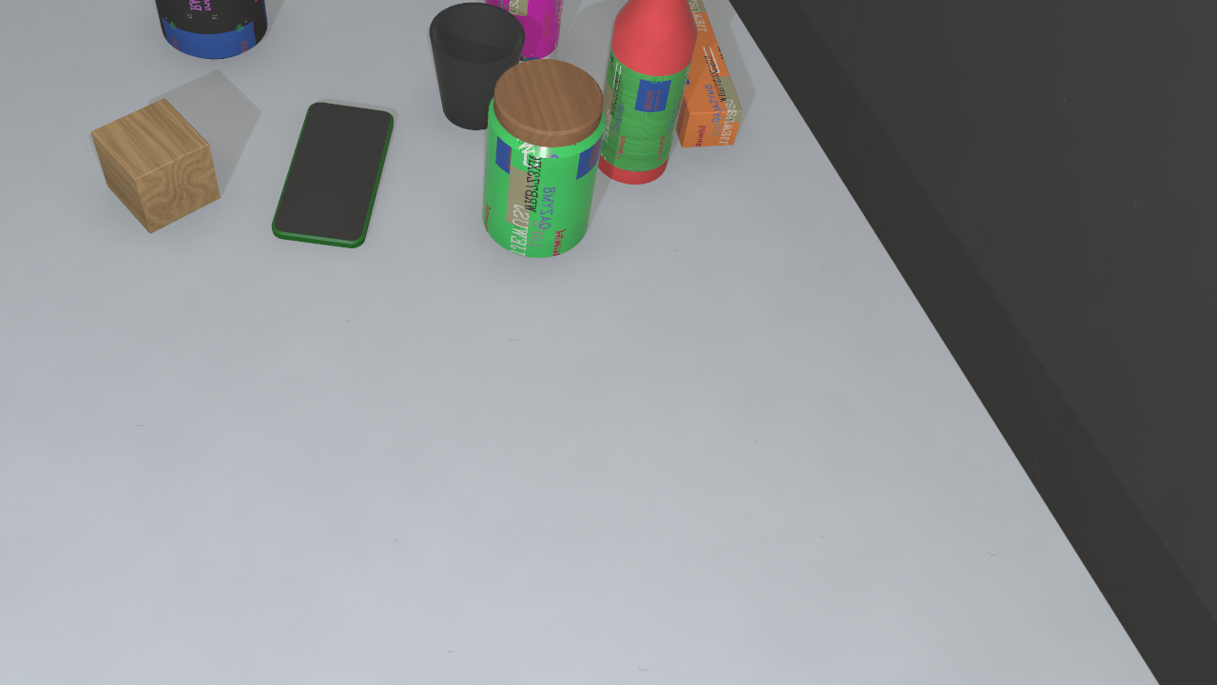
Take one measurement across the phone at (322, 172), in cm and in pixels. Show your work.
Real span ≈ 6.9 cm
Endpoints: (291, 164), (378, 186)
Apparent span = √((378 - 291)² + (186 - 164)²) = 90 px
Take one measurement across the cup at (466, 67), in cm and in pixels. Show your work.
Real span ≈ 6.5 cm
Endpoints: (437, 72), (519, 58)
Apparent span = √((519 - 437)² + (72 - 58)²) = 83 px
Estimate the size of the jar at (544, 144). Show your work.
Real span ≈ 14.5 cm
Endpoints: (538, 257), (549, 59)
Apparent span = √((549 - 538)² + (257 - 59)²) = 198 px
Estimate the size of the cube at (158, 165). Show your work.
Real span ≈ 8.0 cm
Endpoints: (132, 113), (184, 216)
Apparent span = √((184 - 132)² + (216 - 113)²) = 115 px
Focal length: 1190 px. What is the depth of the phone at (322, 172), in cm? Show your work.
Depth = focal length × real span / apparent span = 1190 × 6.9 / 90 = 91.2 cm
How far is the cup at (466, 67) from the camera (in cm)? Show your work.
Depth = focal length × real span / apparent span = 1190 × 6.5 / 83 = 93.2 cm
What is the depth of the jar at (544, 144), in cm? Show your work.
Depth = focal length × real span / apparent span = 1190 × 14.5 / 198 = 87.1 cm
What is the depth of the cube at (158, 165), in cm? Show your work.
Depth = focal length × real span / apparent span = 1190 × 8.0 / 115 = 82.8 cm
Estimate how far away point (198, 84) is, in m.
0.960
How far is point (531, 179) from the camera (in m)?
0.824
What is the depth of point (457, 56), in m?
0.968
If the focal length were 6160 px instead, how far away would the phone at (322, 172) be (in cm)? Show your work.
Depth = focal length × real span / apparent span = 6160 × 6.9 / 90 = 472.3 cm
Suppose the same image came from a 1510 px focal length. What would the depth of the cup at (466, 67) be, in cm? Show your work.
Depth = focal length × real span / apparent span = 1510 × 6.5 / 83 = 118.3 cm
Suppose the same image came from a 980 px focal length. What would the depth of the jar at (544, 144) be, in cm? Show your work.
Depth = focal length × real span / apparent span = 980 × 14.5 / 198 = 71.8 cm
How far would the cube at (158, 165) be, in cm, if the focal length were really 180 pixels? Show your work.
Depth = focal length × real span / apparent span = 180 × 8.0 / 115 = 12.5 cm
